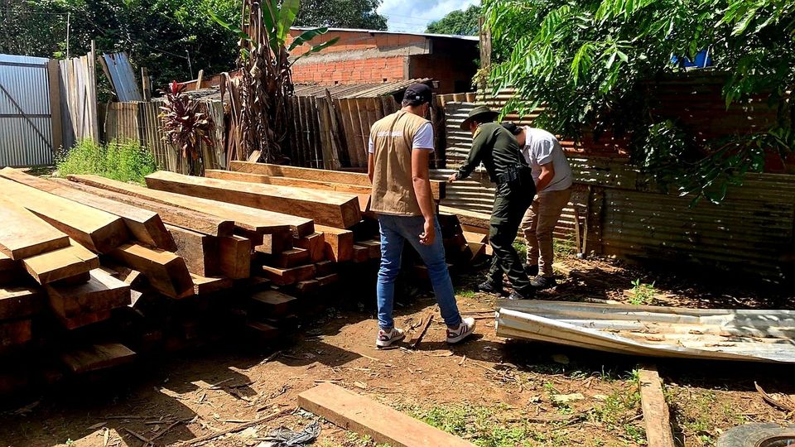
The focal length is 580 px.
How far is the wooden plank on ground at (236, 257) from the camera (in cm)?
409.8
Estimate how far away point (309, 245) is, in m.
4.852
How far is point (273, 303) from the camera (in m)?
4.410
